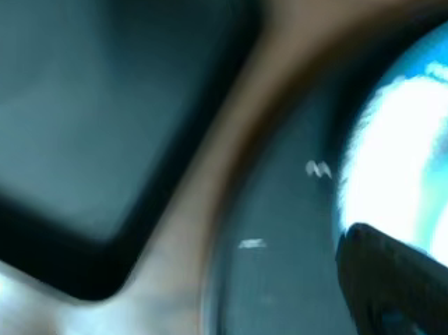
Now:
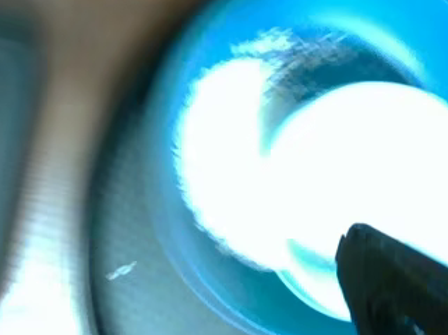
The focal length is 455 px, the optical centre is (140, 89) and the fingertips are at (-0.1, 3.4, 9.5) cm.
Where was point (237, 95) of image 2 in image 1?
[419, 113]
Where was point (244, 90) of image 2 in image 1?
[427, 110]
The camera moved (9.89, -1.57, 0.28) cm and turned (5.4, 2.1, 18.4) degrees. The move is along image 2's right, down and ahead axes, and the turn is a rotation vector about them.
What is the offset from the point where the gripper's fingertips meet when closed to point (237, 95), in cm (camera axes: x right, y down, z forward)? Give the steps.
Match in image 1: (419, 113)
Lens distortion: small
Without the rotation = (419, 113) rotated by (-5.4, -2.1, -18.4) degrees = (397, 69)
Parallax in x = 397 - 237 = 160 px
Pixels from centre = 397 - 140 = 257 px
Depth = (focal length * move right - pixels from centre * move ahead) / parallax = (455 * 9.89 - 257 * 0.28) / 160 = (4499.95 - 71.96) / 160 = 4427.99 / 160 = 27.7 cm
Right of the camera = (x - centre x) * depth / focal length = (237 - 140) * 27.7 / 455 = 5.9 cm
Down from the camera = (y - centre y) * depth / focal length = (95 - 89) * 27.7 / 455 = 0.4 cm
Offset = (right, down, depth) - fingertips = (5.9, 0.4, 27.7) - (-0.1, 3.4, 9.5) = (6.0, -3.0, 18.2) cm
Would the fingertips close on that exact spot? no
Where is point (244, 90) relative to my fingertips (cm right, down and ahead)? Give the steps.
Match in image 1: (427, 110)
Lens distortion: small
Without the rotation = (427, 110) rotated by (-5.4, -2.1, -18.4) degrees = (403, 64)
Parallax in x = 403 - 244 = 159 px
Pixels from centre = 403 - 140 = 263 px
Depth = (focal length * move right - pixels from centre * move ahead) / parallax = (455 * 9.89 - 263 * 0.28) / 159 = (4499.95 - 73.64) / 159 = 4426.31 / 159 = 27.8 cm
Right of the camera = (x - centre x) * depth / focal length = (244 - 140) * 27.8 / 455 = 6.4 cm
Down from the camera = (y - centre y) * depth / focal length = (90 - 89) * 27.8 / 455 = 0.1 cm
Offset = (right, down, depth) - fingertips = (6.4, 0.1, 27.8) - (-0.1, 3.4, 9.5) = (6.5, -3.3, 18.3) cm
Would the fingertips close on that exact spot? no
